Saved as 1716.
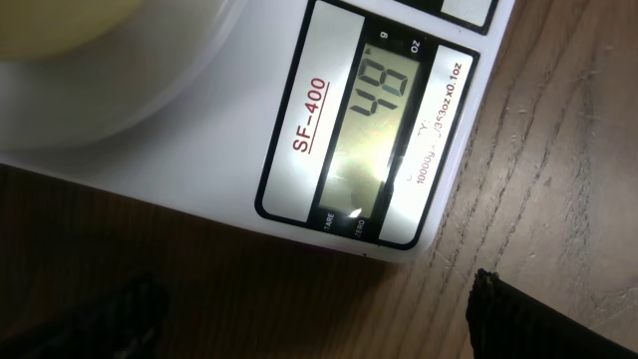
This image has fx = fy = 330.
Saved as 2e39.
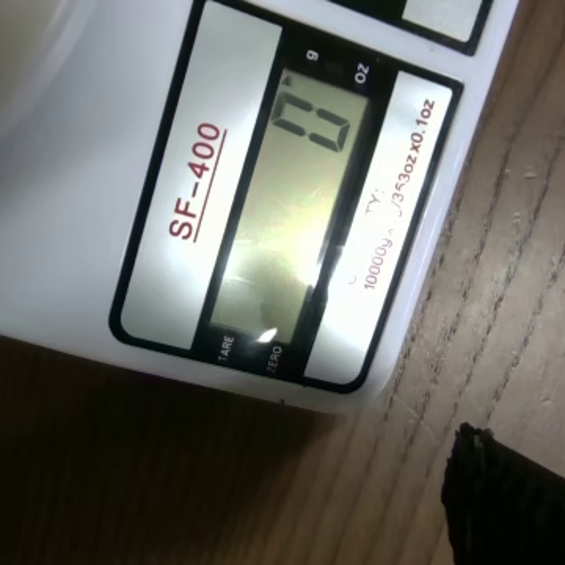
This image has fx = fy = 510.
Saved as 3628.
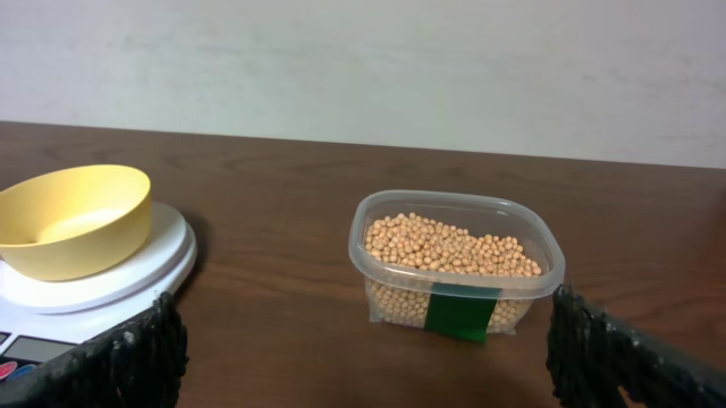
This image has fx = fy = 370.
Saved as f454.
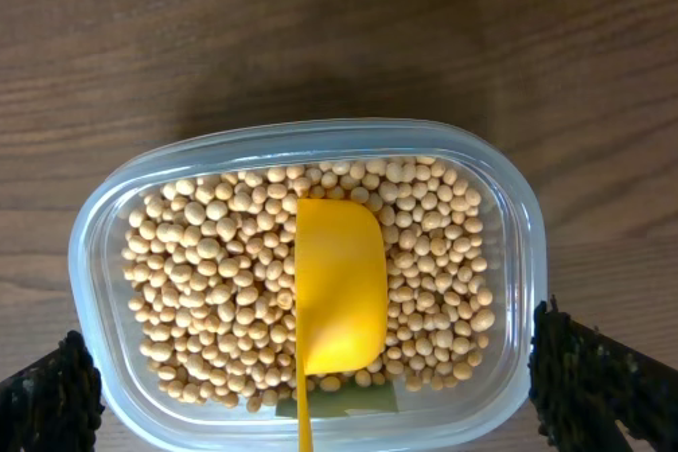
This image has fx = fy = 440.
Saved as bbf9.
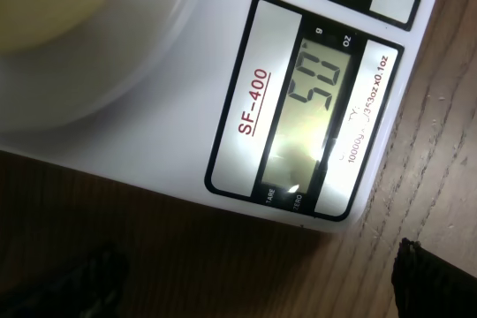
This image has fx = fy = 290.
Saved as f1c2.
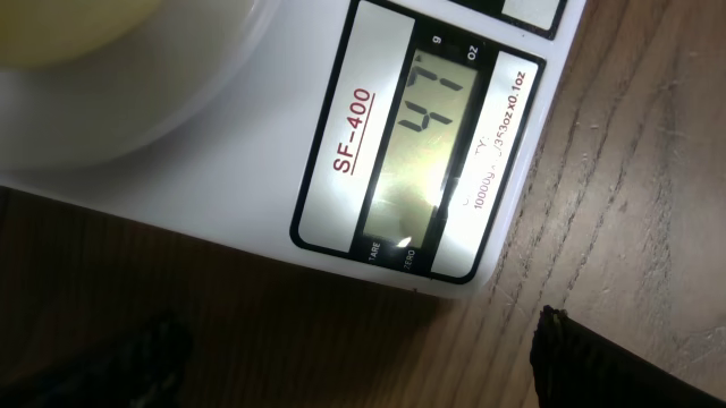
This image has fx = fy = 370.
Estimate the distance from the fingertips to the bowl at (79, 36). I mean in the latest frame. 93 millimetres.
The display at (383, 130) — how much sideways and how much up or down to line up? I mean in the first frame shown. 21 millimetres to the right / 41 millimetres up.
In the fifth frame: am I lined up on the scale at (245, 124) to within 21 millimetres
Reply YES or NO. NO.
